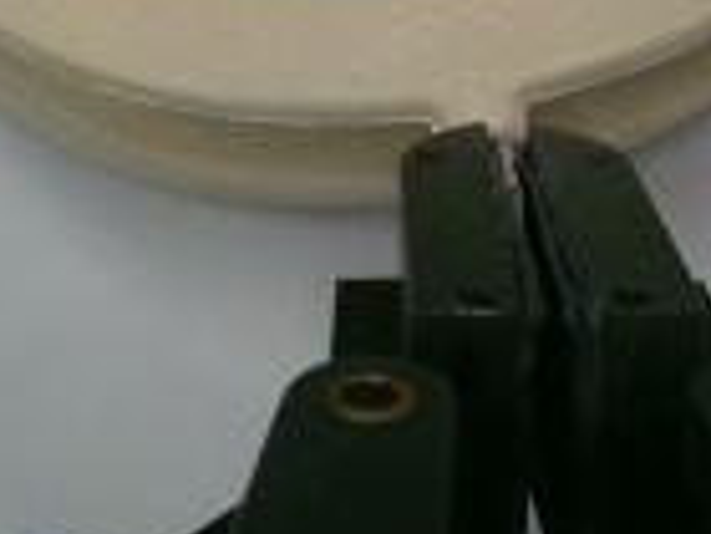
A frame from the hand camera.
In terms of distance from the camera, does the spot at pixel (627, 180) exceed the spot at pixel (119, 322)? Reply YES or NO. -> NO
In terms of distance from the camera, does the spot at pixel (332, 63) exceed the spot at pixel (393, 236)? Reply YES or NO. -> NO
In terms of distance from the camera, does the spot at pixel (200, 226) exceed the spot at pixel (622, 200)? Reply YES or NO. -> YES
